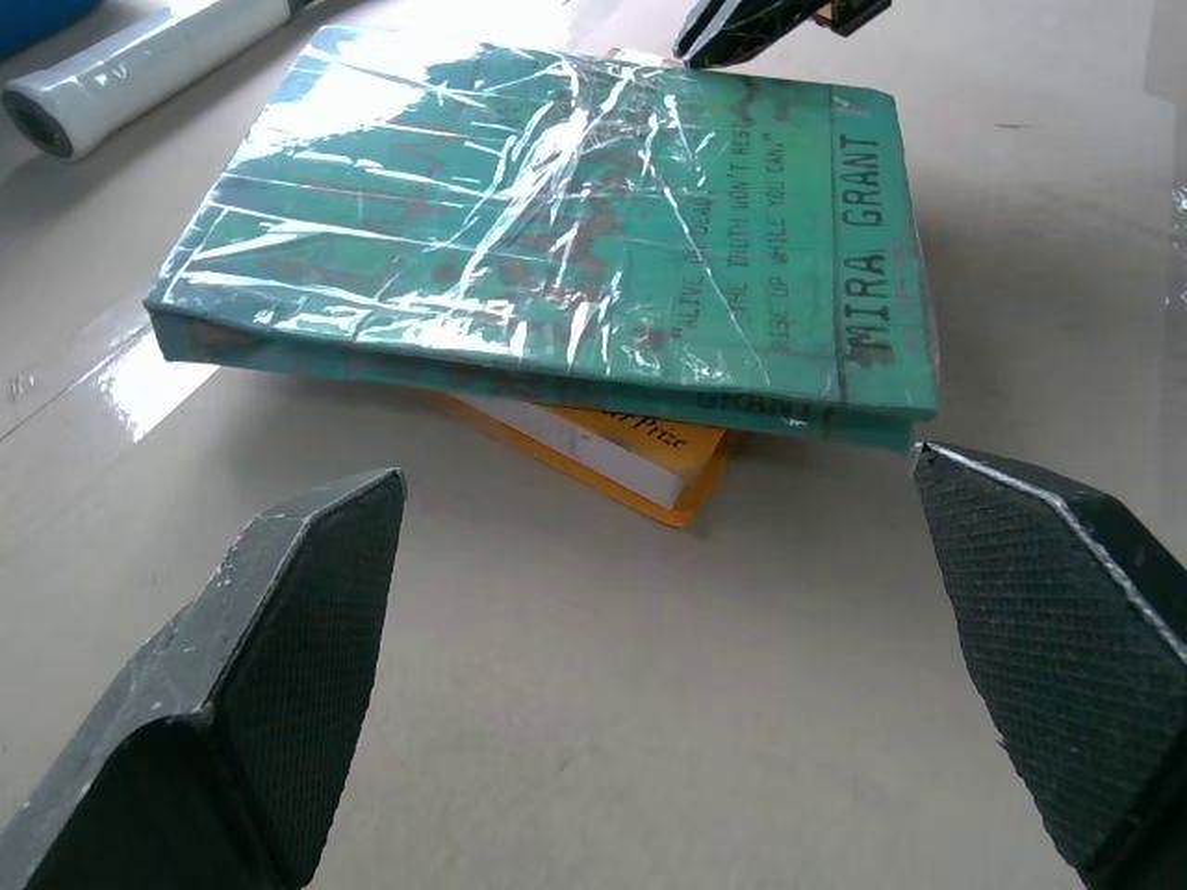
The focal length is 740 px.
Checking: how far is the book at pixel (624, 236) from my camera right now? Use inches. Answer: 8.3 inches.
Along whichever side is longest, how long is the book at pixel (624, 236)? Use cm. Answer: 20.4 centimetres.
